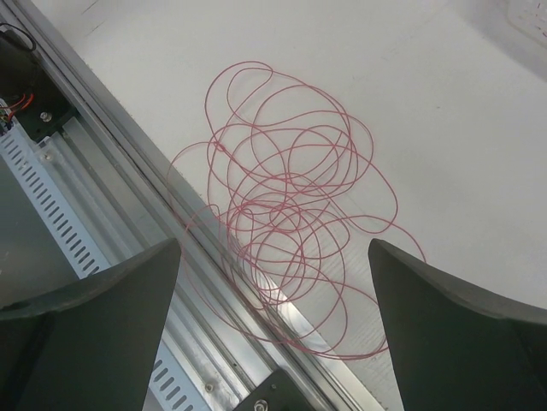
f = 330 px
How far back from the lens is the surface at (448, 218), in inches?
13.1
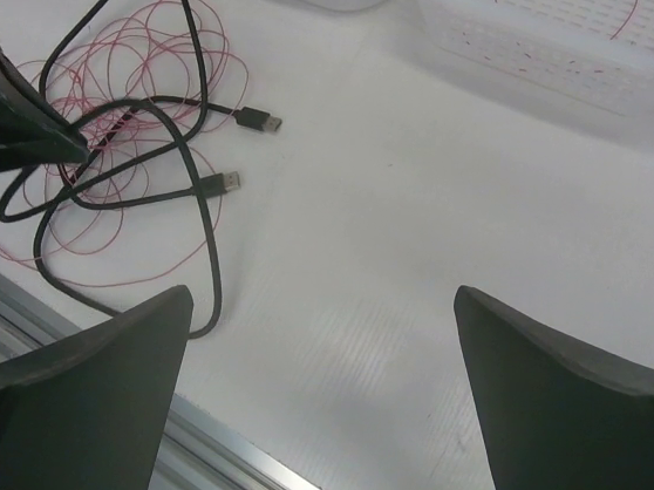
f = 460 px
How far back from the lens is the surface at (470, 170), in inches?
15.5
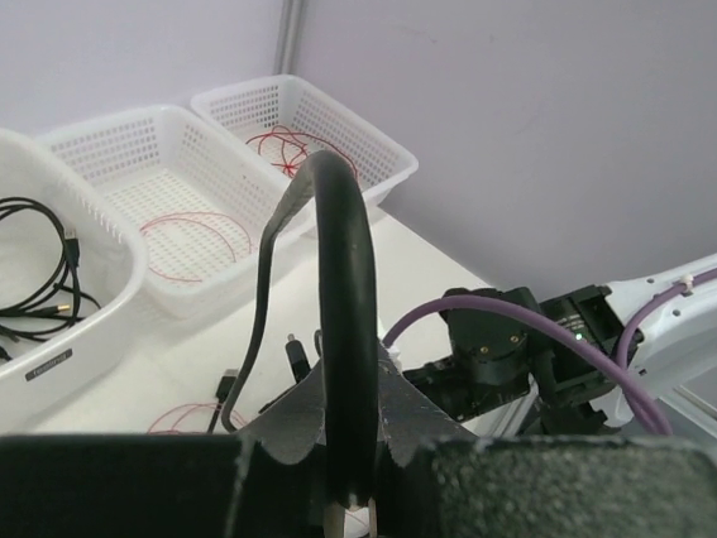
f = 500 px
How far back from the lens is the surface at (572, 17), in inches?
27.1
